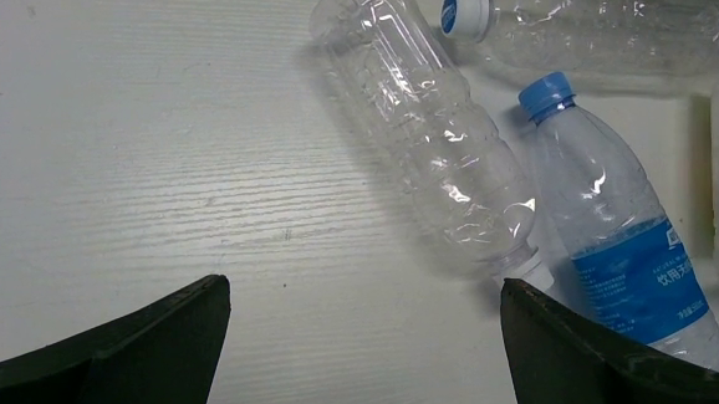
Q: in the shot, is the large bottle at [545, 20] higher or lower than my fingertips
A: Higher
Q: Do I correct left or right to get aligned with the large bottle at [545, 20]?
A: Right
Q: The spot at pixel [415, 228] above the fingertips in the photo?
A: Yes
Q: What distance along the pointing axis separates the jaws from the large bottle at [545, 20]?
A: 23.9 cm
